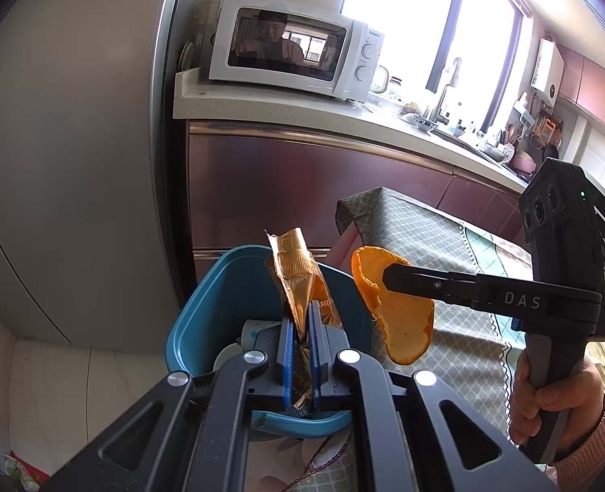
Operator: Report the depth value at the white microwave at [292, 63]. In millimeters, please. A rough figure will do. Answer in JSON.
Robot: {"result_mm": 508}
Operator: Which object has the greater depth, the green patterned cloth at [457, 328] or the orange peel at [401, 320]? Answer in JSON.
Robot: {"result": "green patterned cloth"}
Operator: From this vantage point, how far off is the gold foil wrapper at [296, 272], in millimeters? A rough figure will do. Answer in JSON.
Robot: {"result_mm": 129}
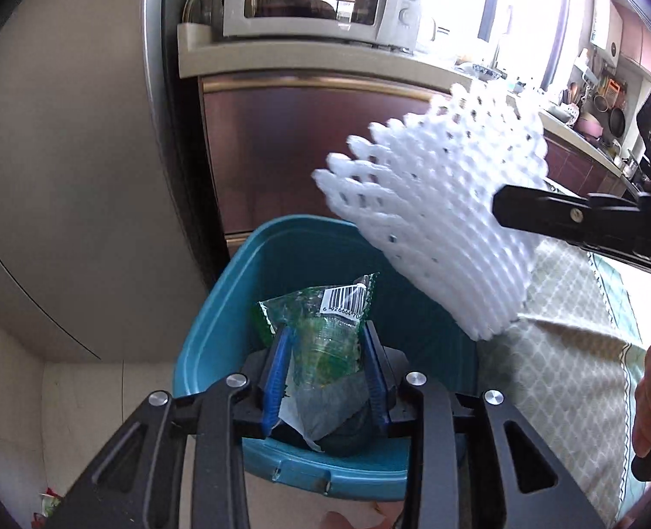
Operator: Report the depth value at the maroon cabinet at [300, 148]. In millimeters, please. A rough figure will do. Answer in JSON.
Robot: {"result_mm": 437}
Operator: Which object has the greater depth, the green crumpled plastic wrapper at [322, 329] or the spot at pixel [103, 345]? Answer in JSON.
Robot: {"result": "spot at pixel [103, 345]"}
Operator: From this vantage point, how far off is the teal trash bin at [236, 295], in millimeters? A rough figure will do. Answer in JSON.
Robot: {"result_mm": 205}
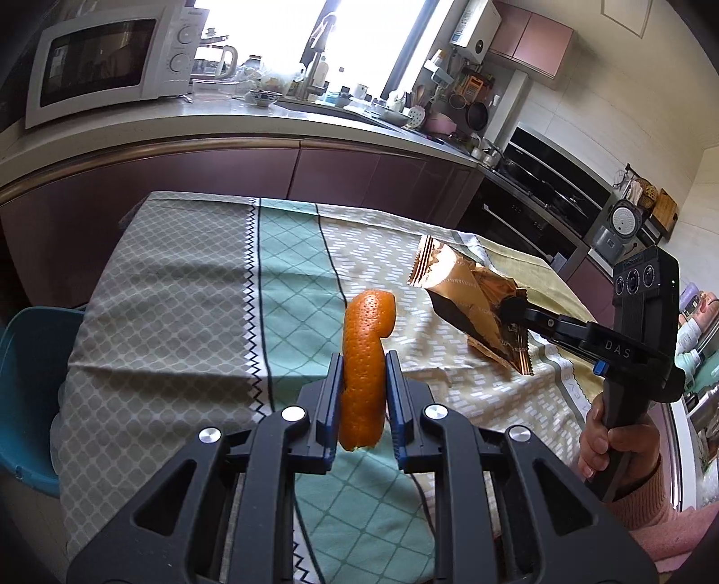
Operator: Report the depth value at the table at [180, 288]. In millimeters, please. A rough figure will do. Answer in JSON.
Robot: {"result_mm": 216}
Operator: Which object has the greater depth, the crumpled copper snack wrapper at [454, 279] or the spot at pixel [399, 126]? Answer in JSON.
Robot: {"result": "spot at pixel [399, 126]"}
Operator: From this vantage point, how far off is the spot at pixel [526, 345], in millimeters? A rough figure will do. Answer in JSON.
Robot: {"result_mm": 184}
